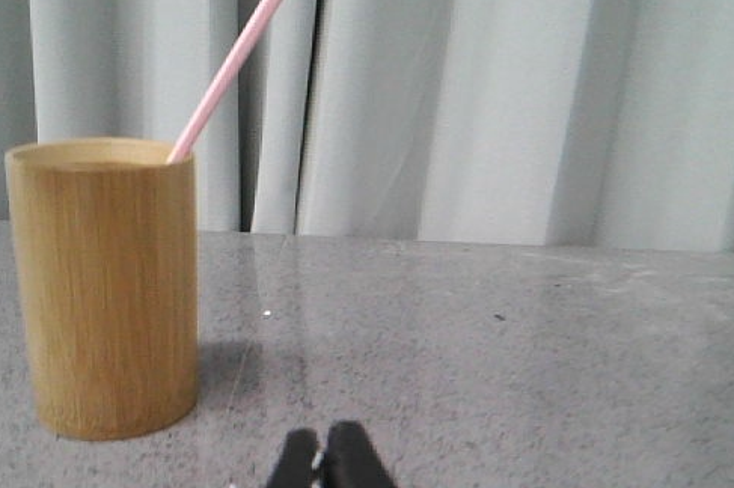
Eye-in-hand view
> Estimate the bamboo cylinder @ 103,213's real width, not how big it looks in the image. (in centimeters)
8 cm
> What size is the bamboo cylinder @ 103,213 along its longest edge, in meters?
0.15 m
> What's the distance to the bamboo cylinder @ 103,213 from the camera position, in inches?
12 in
